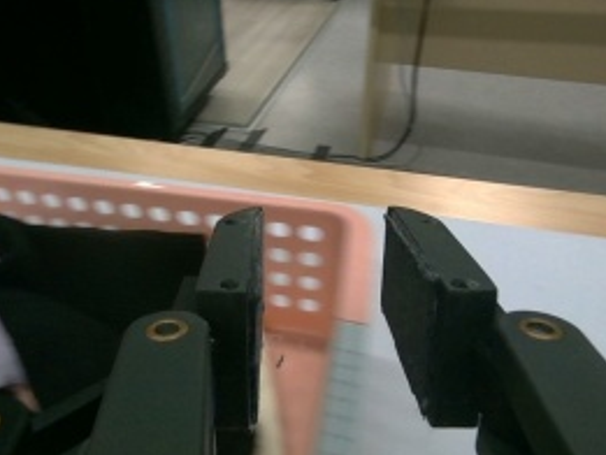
depth of point <170, 22>
In m, please. Format: JSON -> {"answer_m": 1.47}
How far away from the viewer does point <439, 381> sit in m? Format: JSON -> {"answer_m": 0.08}
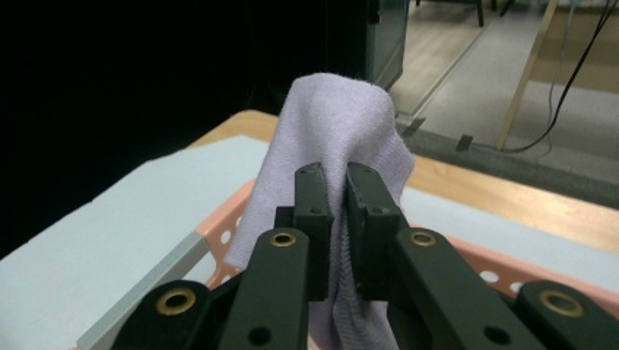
depth of point <384, 142>
In m, please. Format: JSON -> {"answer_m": 0.12}
How far away from the viewer does the lilac sock seen at <336, 131> sit in m? Format: JSON -> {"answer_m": 0.11}
